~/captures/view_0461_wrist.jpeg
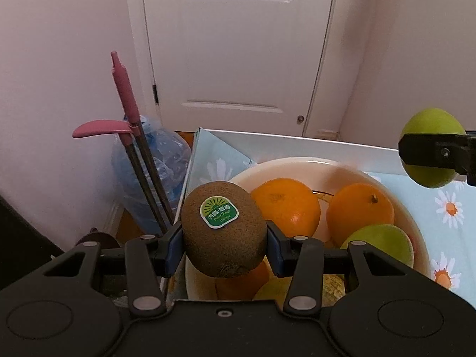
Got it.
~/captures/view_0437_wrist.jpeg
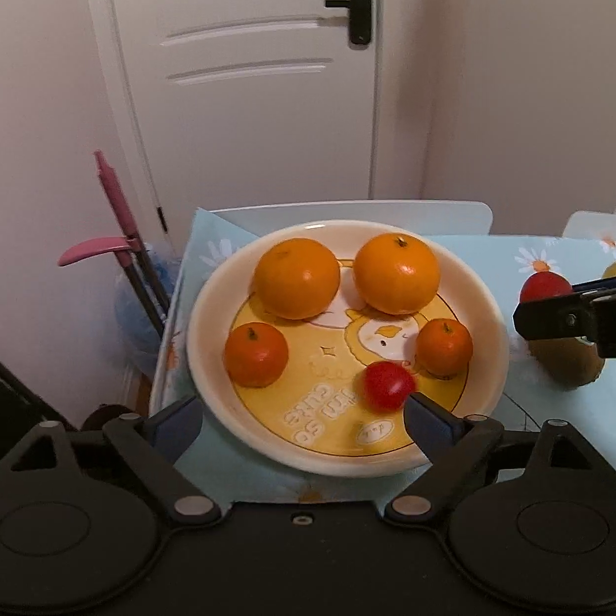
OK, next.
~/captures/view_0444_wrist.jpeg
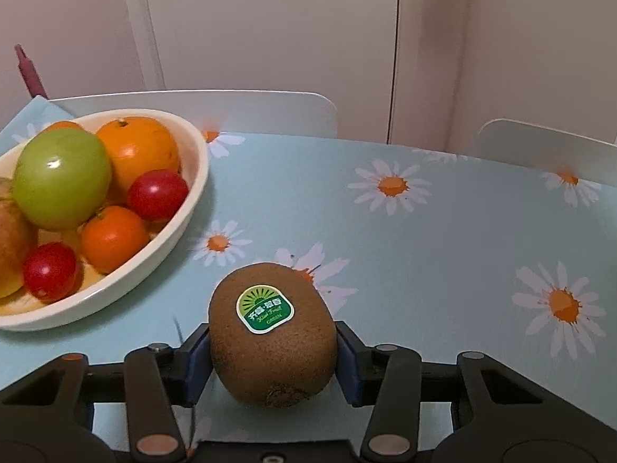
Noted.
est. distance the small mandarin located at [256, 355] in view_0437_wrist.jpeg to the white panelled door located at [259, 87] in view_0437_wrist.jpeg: 1.045 meters
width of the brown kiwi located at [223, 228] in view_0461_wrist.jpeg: 0.042 meters
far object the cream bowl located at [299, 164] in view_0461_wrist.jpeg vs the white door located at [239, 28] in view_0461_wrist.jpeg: the white door
